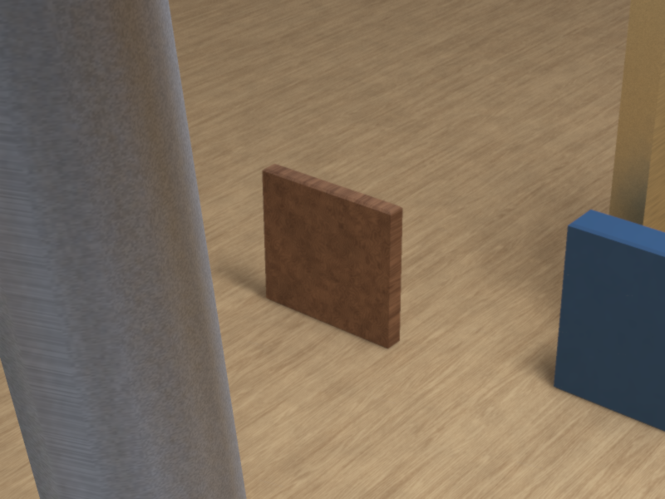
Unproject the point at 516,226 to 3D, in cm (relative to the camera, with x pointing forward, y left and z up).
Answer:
(259.3, -35.4, 4.4)

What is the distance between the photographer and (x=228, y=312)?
91.09 inches

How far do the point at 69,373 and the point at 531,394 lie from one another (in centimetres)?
182.6

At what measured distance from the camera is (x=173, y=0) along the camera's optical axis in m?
3.855

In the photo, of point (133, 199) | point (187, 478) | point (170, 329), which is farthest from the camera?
point (187, 478)

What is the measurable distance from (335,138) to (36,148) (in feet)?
8.881

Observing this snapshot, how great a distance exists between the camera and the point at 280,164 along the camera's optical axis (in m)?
2.854

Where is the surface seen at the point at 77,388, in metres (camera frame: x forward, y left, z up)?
(0.314, 0.059, -0.032)

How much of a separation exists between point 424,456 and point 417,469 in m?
0.033

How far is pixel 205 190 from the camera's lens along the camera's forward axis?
2740mm

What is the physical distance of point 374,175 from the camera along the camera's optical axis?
9.199 feet

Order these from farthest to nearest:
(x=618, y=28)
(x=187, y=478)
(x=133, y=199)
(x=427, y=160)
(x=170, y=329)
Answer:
(x=618, y=28)
(x=427, y=160)
(x=187, y=478)
(x=170, y=329)
(x=133, y=199)

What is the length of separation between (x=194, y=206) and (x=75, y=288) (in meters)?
0.035

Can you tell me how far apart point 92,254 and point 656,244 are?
1.692 metres

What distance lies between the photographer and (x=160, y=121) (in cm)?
29.0

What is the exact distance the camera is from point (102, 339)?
1.007 ft

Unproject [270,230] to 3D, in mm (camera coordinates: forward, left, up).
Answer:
(2276, 105, 32)

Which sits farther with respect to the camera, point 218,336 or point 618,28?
point 618,28

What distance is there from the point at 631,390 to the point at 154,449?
175.6cm

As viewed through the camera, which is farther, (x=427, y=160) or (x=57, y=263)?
(x=427, y=160)

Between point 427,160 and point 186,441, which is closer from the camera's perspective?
point 186,441

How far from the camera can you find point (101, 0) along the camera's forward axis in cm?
26.5

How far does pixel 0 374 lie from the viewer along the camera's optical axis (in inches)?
84.47
